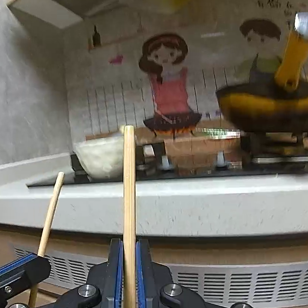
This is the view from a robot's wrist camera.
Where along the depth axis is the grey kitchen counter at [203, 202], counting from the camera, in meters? 0.242
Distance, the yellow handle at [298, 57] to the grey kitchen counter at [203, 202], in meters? 0.243
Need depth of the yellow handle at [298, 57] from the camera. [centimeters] 25.1
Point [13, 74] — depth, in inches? 26.1
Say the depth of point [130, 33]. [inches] 33.8
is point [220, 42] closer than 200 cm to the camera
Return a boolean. true
